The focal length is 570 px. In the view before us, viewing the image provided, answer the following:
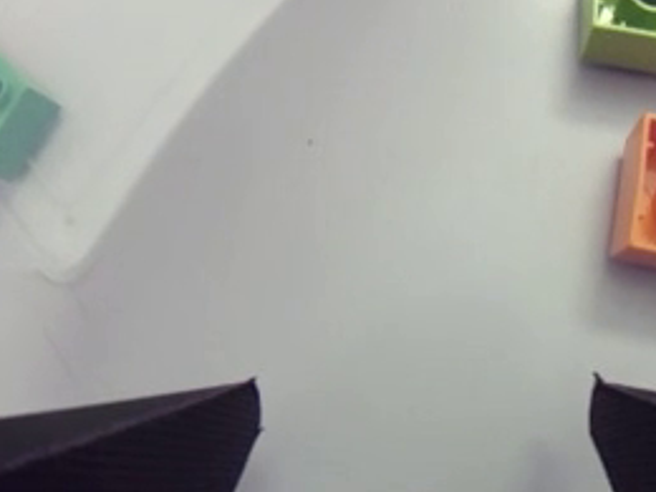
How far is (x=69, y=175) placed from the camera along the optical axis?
173 mm

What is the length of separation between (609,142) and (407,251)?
60mm

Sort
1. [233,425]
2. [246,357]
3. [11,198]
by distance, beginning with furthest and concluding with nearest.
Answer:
1. [11,198]
2. [246,357]
3. [233,425]

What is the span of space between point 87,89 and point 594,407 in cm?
17.6

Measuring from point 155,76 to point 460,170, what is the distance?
9.9 cm

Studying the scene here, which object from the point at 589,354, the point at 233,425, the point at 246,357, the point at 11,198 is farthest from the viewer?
the point at 11,198

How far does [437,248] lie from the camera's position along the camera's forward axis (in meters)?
0.140

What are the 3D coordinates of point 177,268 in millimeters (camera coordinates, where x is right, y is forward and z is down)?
(-42, 157, 6)

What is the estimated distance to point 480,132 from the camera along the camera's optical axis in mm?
142

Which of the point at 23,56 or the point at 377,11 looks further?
the point at 23,56

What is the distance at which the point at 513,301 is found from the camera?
5.26 inches

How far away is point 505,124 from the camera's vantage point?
14.0 cm

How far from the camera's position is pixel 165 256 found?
0.159m

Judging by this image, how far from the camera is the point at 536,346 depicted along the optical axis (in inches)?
5.14

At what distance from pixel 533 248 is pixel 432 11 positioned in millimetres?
73

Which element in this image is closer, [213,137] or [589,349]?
[589,349]

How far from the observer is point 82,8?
184 mm

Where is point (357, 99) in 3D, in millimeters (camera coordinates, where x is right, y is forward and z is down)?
(7, 152, -40)

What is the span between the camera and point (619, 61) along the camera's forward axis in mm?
128

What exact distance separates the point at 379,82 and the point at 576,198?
61mm

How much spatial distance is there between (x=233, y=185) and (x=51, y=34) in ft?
0.343

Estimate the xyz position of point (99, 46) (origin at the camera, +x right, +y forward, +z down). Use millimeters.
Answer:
(-81, 178, -67)

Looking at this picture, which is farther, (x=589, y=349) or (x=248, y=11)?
(x=248, y=11)
